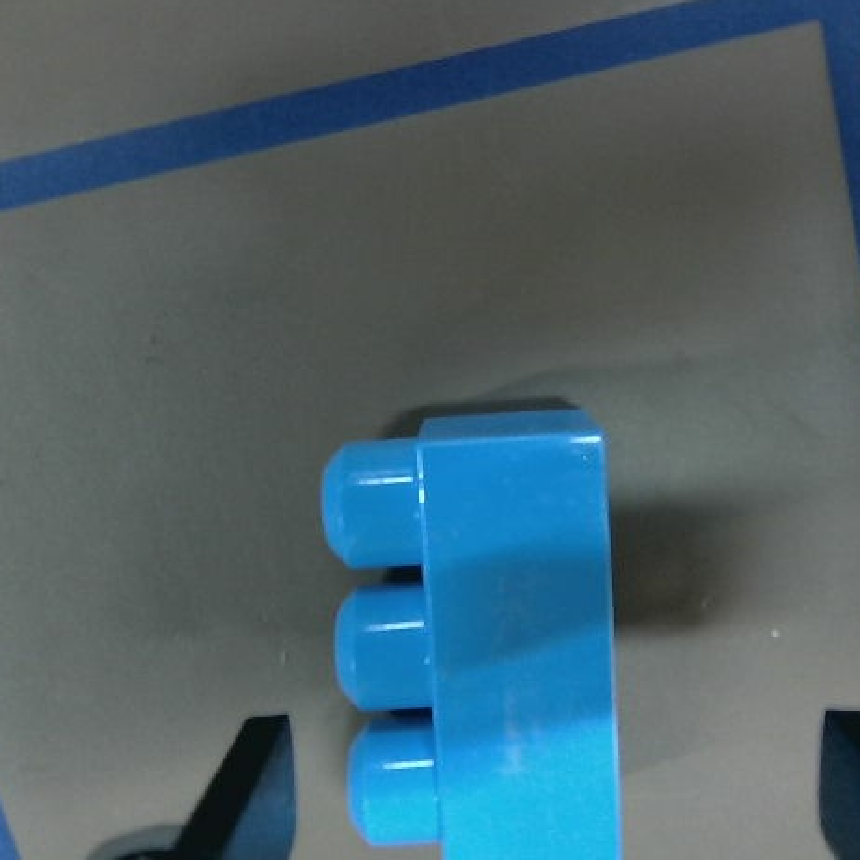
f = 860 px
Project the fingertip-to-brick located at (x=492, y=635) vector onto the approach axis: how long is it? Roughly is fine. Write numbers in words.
Two centimetres
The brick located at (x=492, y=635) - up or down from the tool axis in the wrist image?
Up
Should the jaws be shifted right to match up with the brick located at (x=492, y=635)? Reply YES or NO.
NO
